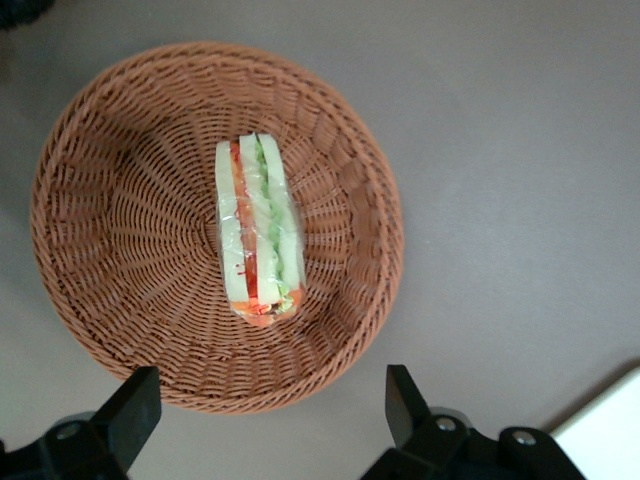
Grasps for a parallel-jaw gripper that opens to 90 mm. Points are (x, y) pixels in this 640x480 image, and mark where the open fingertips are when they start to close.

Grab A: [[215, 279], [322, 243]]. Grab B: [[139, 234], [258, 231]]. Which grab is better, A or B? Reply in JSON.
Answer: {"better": "A", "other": "finger_hits_object"}

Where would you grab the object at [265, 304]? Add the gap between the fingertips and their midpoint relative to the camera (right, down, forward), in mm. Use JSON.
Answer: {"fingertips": [[201, 235], [323, 221]], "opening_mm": 83, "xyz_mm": [-41, -11, 259]}

